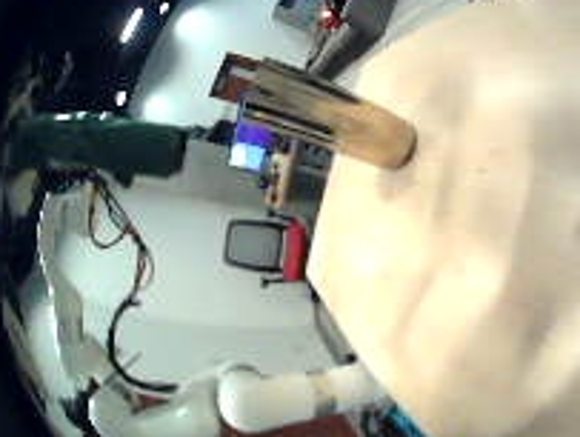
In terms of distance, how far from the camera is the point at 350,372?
0.369 metres

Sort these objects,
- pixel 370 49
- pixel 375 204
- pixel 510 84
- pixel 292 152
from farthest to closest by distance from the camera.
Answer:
pixel 370 49
pixel 292 152
pixel 375 204
pixel 510 84

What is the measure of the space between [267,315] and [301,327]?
392mm

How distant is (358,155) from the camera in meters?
0.339

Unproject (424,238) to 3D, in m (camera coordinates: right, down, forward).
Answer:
(0.196, 0.032, 0.274)

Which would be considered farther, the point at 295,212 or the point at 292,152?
the point at 295,212

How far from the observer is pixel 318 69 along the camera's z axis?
10.275ft

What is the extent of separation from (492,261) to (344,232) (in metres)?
0.381

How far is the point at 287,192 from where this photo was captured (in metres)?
1.400

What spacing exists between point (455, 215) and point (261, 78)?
0.319 metres

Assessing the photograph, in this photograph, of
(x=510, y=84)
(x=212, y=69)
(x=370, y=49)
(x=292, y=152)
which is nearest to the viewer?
(x=510, y=84)

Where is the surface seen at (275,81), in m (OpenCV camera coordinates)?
(-0.031, -0.180, 0.266)

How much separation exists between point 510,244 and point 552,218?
56mm

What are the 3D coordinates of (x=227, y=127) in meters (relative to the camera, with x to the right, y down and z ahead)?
(-1.055, -1.391, 3.348)

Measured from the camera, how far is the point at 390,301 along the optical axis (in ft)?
1.076

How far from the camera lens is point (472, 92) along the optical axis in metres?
0.207

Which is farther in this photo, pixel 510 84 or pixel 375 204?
pixel 375 204

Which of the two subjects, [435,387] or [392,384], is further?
[392,384]

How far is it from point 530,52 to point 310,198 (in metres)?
2.738

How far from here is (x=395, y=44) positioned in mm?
447

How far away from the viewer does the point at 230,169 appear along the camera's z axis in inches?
101.83

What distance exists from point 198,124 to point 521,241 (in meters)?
4.157

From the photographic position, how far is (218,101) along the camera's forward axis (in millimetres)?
3666
